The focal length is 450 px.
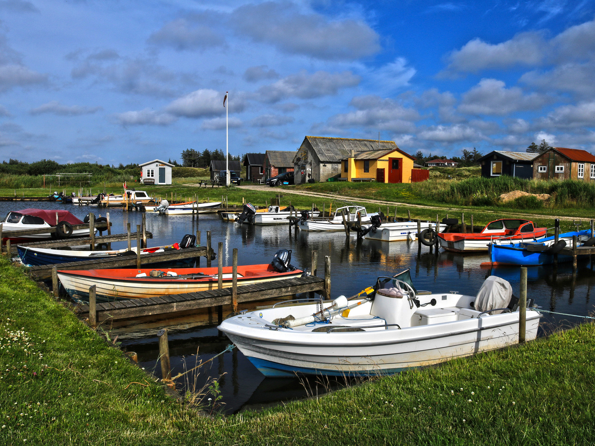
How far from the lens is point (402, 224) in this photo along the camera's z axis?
98.4ft

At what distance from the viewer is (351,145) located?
63.4m

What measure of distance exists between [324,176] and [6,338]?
5261cm

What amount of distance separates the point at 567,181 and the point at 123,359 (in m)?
37.7

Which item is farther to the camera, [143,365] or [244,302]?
[244,302]

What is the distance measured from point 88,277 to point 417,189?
37.1 metres

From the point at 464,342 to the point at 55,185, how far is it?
257ft

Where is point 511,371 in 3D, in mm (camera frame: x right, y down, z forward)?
(3235, 2240, 6831)

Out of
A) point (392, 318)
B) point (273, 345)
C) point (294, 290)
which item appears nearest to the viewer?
point (273, 345)

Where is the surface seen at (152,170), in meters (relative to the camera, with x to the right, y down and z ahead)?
(-22.43, -8.10, 70.54)

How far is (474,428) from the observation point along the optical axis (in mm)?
4926

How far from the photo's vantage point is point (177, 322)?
13.2 m

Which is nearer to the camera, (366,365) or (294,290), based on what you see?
(366,365)

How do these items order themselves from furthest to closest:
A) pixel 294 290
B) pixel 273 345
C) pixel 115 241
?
1. pixel 115 241
2. pixel 294 290
3. pixel 273 345

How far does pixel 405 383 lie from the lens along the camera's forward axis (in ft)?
22.0

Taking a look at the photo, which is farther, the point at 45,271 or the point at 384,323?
the point at 45,271

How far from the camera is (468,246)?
2481 centimetres

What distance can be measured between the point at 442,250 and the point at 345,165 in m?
32.2

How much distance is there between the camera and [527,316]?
9491 mm

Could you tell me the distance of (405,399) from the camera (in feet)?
19.4

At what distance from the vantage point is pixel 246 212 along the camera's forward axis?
38.6 metres

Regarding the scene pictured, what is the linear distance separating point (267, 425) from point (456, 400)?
2.40 metres

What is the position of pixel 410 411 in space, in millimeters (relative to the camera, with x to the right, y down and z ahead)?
(1374, 2300, 5522)
